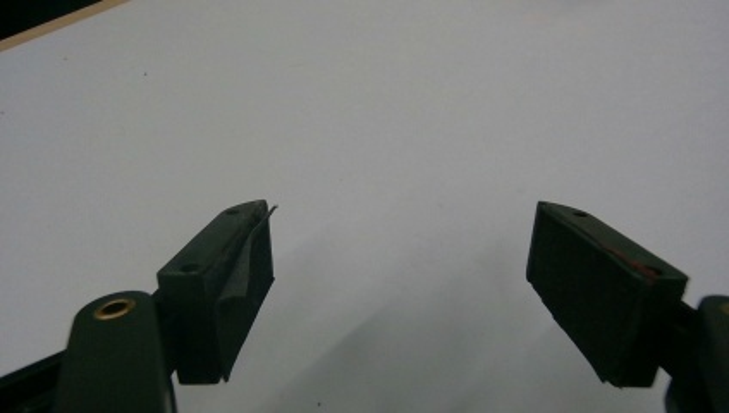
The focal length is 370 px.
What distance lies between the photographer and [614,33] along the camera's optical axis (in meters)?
0.211

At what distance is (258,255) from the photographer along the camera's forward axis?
0.090m

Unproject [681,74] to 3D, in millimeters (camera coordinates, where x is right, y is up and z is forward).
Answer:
(160, 66, 185)

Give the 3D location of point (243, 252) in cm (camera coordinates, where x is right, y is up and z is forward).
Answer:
(-2.6, -1.0, 8.2)

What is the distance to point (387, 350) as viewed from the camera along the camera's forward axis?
12.0 cm

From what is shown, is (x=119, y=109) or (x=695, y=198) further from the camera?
(x=119, y=109)

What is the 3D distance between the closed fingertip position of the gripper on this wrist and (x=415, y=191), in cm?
4.9

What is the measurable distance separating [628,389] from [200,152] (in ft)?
0.631

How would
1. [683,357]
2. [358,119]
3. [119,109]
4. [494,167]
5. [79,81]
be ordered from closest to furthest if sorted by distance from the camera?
1. [683,357]
2. [494,167]
3. [358,119]
4. [119,109]
5. [79,81]

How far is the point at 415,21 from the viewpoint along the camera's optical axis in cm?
24.2

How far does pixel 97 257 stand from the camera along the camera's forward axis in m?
0.156

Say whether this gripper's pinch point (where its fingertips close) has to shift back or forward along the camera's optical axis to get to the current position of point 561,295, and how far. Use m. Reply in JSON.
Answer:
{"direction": "back", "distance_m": 0.028}

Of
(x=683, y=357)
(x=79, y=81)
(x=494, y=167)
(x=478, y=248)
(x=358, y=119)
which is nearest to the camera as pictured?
(x=683, y=357)

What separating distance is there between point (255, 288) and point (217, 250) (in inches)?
0.78

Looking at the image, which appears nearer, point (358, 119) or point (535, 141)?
point (535, 141)

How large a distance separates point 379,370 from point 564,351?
5.8cm

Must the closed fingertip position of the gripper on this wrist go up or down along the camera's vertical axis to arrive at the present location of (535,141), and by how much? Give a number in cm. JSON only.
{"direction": "up", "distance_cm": 3.6}

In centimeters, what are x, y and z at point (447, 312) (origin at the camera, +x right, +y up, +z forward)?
(2.9, -3.6, 12.6)

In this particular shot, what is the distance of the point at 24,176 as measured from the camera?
0.193 metres

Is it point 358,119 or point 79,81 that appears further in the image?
point 79,81

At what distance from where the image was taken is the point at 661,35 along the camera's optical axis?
20.5 centimetres

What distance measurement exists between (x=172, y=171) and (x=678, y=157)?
0.228 meters

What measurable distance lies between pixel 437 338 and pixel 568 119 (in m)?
0.123

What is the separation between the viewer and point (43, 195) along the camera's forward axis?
183mm

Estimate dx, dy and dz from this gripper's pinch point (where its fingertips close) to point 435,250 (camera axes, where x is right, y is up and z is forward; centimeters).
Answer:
(1.7, -1.0, 2.8)

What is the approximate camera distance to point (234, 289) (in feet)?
0.253

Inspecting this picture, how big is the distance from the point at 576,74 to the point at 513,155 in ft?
0.232
